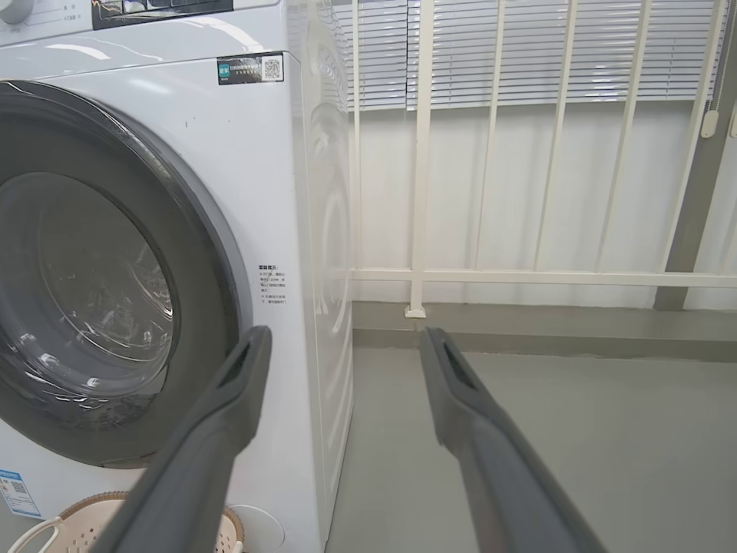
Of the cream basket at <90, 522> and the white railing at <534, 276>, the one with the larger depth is the white railing.
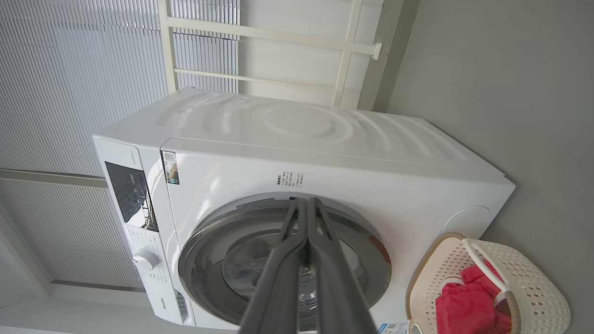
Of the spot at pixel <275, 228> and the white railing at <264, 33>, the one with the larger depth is the white railing at <264, 33>.
